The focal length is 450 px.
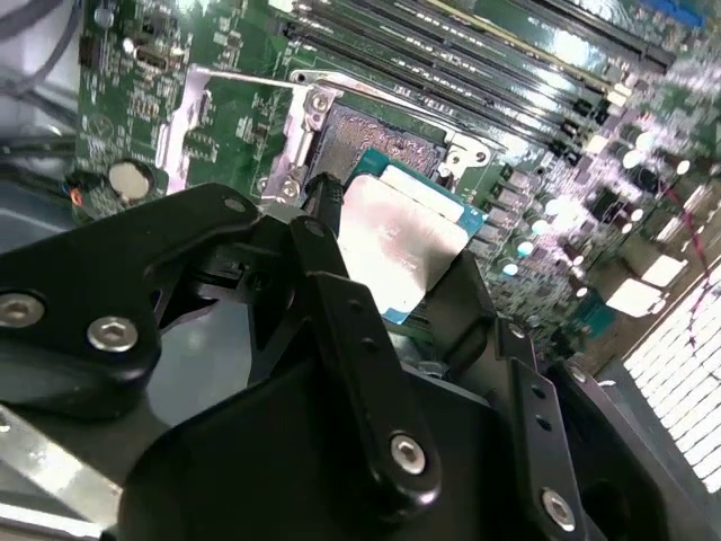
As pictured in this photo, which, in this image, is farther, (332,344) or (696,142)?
(696,142)

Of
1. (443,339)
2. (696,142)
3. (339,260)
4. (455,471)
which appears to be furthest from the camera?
(696,142)

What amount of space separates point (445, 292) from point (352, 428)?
0.094 m

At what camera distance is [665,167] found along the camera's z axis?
21.9cm

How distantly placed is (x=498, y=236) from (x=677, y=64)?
11.0 cm

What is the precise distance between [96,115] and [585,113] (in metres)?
0.233

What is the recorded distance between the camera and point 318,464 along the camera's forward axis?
0.065 meters

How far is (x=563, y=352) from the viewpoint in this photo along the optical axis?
265mm

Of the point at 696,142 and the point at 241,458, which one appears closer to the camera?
the point at 241,458

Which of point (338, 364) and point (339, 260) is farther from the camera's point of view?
point (339, 260)

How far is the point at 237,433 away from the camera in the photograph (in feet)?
0.207

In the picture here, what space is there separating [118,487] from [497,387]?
0.075 metres

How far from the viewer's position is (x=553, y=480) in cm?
7.4

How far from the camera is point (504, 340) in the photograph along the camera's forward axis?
4.58 inches

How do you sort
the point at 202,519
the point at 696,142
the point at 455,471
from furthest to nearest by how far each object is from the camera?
the point at 696,142
the point at 455,471
the point at 202,519

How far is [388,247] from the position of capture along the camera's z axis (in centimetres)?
15.3

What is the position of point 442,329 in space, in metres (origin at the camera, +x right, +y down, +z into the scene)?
(0.027, 0.020, 0.146)

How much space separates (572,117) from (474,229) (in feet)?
0.332

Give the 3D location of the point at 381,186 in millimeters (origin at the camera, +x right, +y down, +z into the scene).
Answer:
(7, -25, 141)

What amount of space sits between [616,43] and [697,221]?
0.098 m

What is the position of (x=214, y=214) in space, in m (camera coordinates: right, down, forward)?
(-0.032, -0.012, 0.100)

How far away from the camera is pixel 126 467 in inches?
2.32

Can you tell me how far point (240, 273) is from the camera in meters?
0.107
